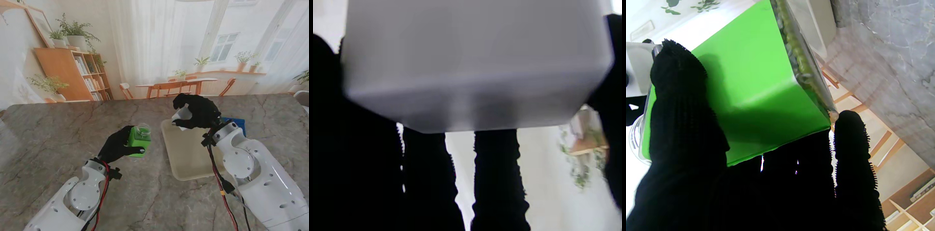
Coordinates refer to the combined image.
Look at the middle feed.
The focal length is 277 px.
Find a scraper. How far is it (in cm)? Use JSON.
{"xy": [473, 36], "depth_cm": 6.2}
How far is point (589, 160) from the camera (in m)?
0.73
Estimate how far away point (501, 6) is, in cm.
6.2
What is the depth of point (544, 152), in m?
0.58
